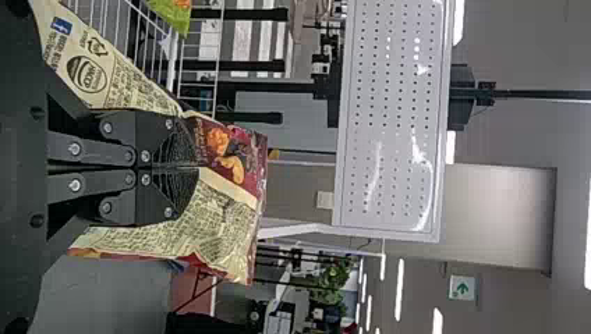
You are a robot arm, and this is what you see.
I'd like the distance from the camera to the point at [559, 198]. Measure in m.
Close to 1.938 meters.
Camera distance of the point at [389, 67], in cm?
Close to 55.5 centimeters.
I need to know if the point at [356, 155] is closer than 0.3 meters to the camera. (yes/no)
no
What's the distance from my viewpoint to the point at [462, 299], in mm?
Its depth is about 2901 millimeters.
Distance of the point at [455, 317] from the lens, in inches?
The depth is 115.6 inches.
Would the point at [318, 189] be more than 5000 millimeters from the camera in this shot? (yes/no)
no
